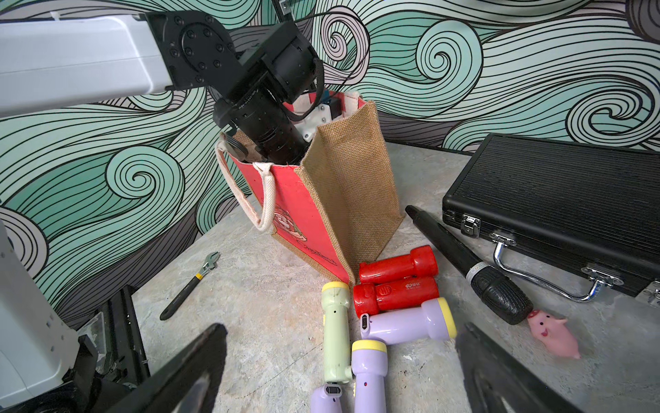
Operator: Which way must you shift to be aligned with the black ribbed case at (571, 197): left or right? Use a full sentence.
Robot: Compared with the jaws, the black ribbed case at (571, 197) is off to the right.
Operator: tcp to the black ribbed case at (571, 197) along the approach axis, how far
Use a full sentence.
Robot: The remaining forward travel before the fingers are even with the black ribbed case at (571, 197) is 23.5 cm.
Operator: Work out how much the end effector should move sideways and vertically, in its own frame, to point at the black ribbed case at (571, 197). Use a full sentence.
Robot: The alignment correction needed for the black ribbed case at (571, 197) in the tool frame is 32.9 cm right and 4.9 cm down.
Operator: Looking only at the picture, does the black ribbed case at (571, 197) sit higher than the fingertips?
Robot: Yes.
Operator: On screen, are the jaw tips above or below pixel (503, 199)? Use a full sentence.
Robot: In the picture, the jaw tips are below pixel (503, 199).
